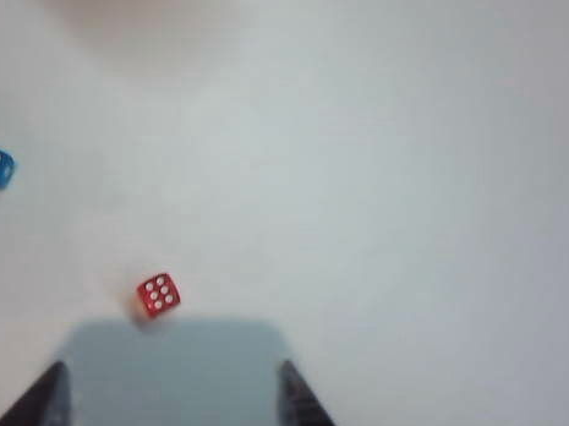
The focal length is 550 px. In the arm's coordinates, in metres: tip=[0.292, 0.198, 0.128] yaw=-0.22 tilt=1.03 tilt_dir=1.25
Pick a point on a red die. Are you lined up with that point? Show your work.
Red die: at (156, 295)
Going straight down, the gripper lands at: (148, 393)
Error right in the picture: about 0.000 m
Error up in the picture: about 0.029 m
Picture right, in the arm's axes = (cos(yaw), sin(yaw)) = (cos(-0.22), sin(-0.22)) = (0.976, -0.218)
Picture up, in the arm's axes = (-sin(yaw), cos(yaw)) = (0.218, 0.976)
Move = error right * picture right + error up * picture up = 0.000 * (0.976, -0.218) + 0.029 * (0.218, 0.976) = (0.006, 0.028) m
Goal = tip + move = (0.292, 0.198) + (0.006, 0.028) = (0.298, 0.226) m
Length of the move = sqrt(0.006^2 + 0.028^2) = 0.029 m
Lined up (within 0.02 m)? 0.029 >= 0.02, so no
